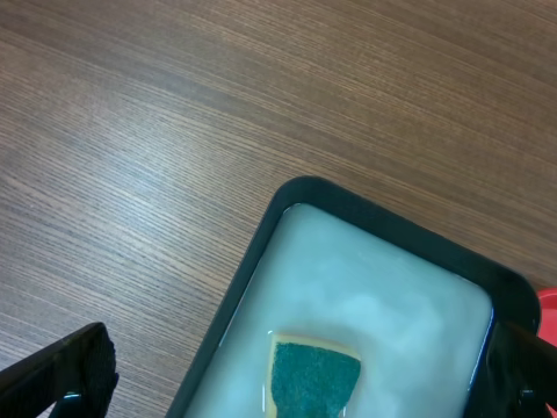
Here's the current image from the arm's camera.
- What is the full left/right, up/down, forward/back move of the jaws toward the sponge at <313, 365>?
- 0.8 cm to the right, then 10.9 cm down, then 9.0 cm forward.
